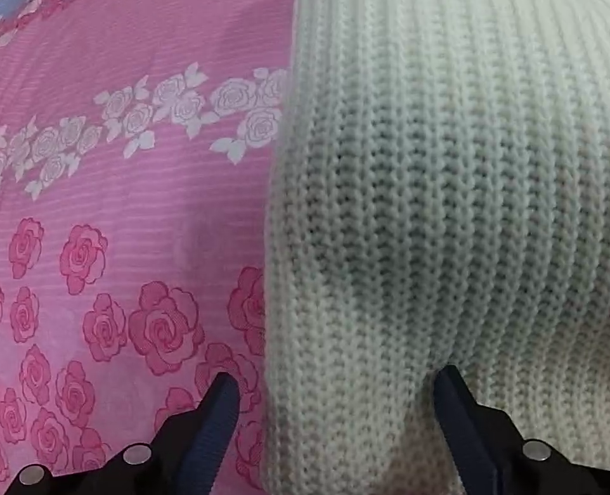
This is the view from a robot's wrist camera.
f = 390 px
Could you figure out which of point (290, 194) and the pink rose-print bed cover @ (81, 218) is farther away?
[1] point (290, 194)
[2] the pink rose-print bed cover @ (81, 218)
[2]
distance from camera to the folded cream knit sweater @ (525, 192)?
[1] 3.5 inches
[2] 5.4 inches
[1]
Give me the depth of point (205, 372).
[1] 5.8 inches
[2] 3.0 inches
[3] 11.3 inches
[1]
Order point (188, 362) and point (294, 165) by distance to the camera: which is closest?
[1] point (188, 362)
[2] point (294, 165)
[2]
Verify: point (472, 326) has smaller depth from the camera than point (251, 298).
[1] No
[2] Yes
[2]
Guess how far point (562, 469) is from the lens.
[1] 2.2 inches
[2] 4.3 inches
[1]
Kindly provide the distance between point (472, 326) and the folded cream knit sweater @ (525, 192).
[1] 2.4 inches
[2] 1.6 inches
[2]
